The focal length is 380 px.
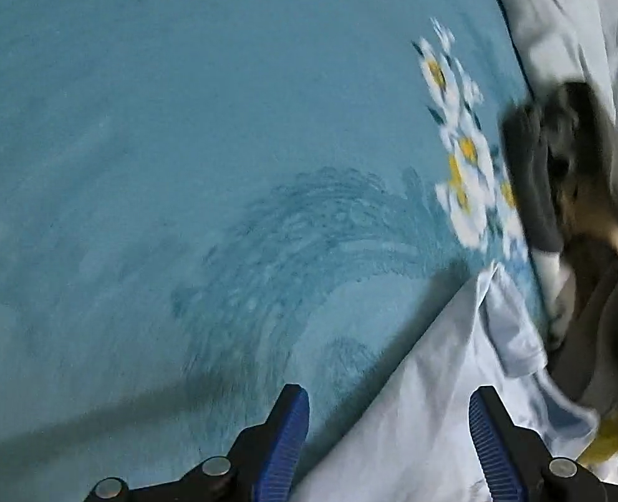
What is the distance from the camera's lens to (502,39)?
1.181 feet

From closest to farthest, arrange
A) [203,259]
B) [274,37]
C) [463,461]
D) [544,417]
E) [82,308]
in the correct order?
[82,308], [203,259], [274,37], [463,461], [544,417]

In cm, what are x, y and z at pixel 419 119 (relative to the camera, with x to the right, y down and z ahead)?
(7.1, -9.0, 24.0)

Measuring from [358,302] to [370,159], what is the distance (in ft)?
0.258

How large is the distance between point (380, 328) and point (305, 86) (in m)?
0.131

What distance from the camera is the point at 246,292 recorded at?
0.492ft

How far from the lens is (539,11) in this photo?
35.0cm

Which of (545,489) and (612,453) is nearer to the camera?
(545,489)

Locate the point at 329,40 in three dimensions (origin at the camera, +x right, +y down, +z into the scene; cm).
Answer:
(0.7, -11.7, 19.0)

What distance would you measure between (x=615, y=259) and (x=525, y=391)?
0.637 feet

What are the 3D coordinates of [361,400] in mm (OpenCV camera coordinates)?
(25, 76, 184)

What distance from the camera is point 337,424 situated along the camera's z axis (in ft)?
0.568

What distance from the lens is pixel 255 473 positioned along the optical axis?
0.246 feet

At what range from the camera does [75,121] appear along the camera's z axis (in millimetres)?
110

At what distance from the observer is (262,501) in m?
0.070

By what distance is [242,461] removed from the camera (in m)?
0.079

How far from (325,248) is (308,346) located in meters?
0.046

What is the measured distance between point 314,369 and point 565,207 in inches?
15.91

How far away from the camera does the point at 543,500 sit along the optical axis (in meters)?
0.056

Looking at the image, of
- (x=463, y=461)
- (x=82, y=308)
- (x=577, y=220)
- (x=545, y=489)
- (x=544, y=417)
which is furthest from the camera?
(x=577, y=220)

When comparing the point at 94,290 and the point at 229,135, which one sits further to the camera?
the point at 229,135

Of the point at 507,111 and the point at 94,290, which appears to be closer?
the point at 94,290

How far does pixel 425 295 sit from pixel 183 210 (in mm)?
156
